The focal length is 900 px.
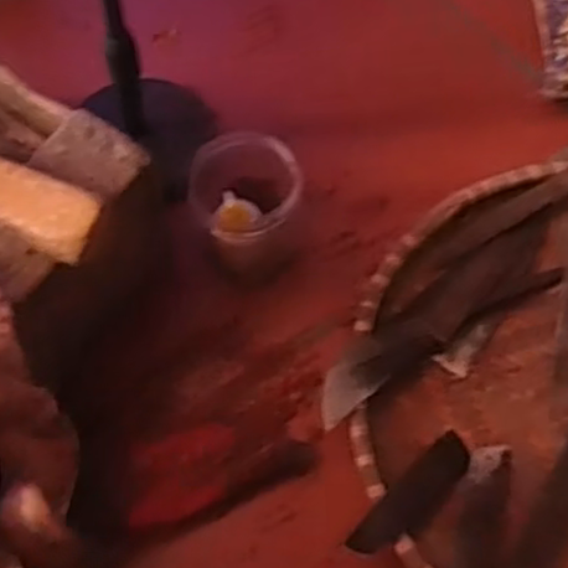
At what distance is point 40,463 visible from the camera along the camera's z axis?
0.465 meters

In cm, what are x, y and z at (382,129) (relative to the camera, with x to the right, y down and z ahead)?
(7.6, -12.1, 70.2)

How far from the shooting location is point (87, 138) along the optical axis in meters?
0.520

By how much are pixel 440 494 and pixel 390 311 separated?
0.387 feet

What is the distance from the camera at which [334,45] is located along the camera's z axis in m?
0.730

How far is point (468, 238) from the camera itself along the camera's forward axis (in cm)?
62.5

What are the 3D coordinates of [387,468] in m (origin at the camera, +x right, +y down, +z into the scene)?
(0.062, 0.111, 0.561)

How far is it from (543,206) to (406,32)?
19.7cm

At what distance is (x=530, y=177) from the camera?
633mm

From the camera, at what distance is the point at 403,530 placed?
0.531m

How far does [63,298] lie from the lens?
1.952 feet

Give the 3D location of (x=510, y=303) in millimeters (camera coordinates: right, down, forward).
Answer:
(150, 12, 616)

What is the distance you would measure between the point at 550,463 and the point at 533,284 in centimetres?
11.9

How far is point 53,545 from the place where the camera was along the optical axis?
33.9 cm

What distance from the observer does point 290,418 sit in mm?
583

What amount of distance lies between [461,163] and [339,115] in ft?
0.331

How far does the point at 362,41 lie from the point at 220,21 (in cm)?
11.8

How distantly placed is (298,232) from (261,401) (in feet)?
0.391
